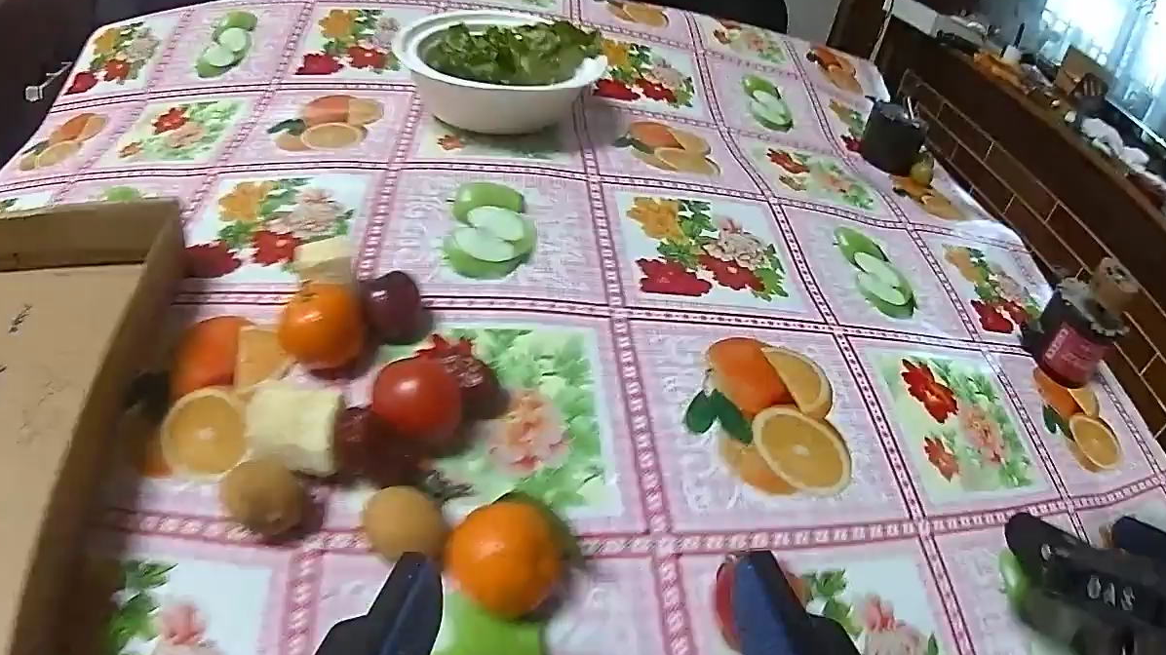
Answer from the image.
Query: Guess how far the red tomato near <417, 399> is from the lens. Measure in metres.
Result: 0.204 m
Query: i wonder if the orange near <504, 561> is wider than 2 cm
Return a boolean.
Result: True
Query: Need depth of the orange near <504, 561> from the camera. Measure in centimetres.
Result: 16.9 cm
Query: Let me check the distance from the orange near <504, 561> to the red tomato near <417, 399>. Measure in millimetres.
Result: 68 mm
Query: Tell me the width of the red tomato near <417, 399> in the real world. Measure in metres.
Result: 0.033 m
